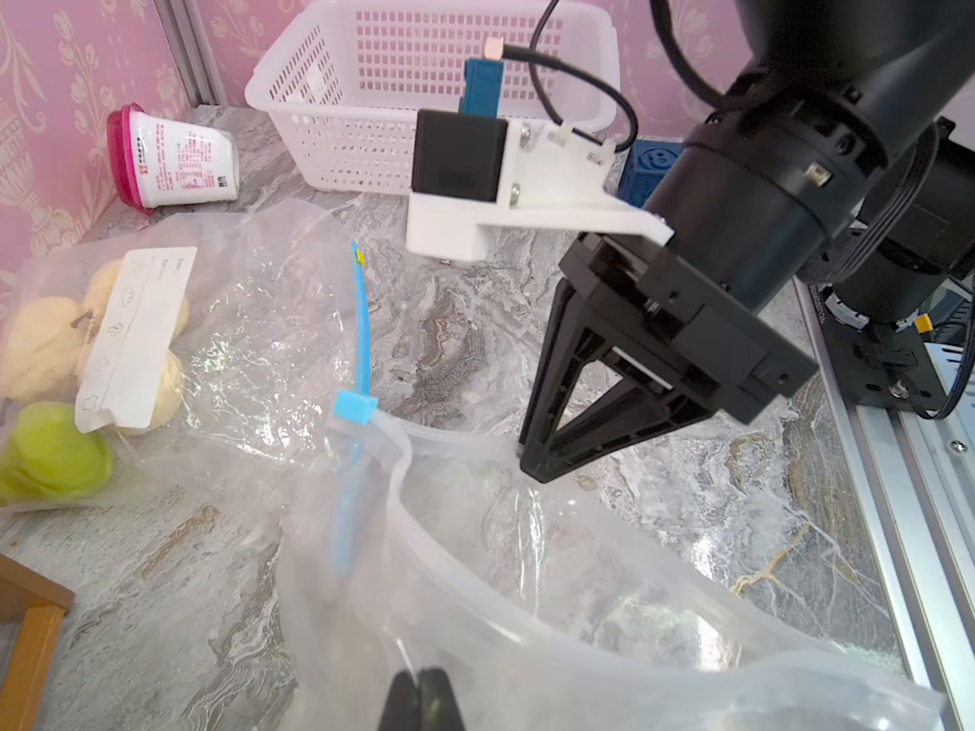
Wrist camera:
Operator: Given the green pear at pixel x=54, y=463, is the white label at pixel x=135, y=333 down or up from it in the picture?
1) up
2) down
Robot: 1
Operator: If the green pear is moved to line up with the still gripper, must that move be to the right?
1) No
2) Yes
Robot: 2
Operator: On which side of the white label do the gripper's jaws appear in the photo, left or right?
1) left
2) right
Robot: 2
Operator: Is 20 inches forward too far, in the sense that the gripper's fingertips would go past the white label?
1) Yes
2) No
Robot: 1
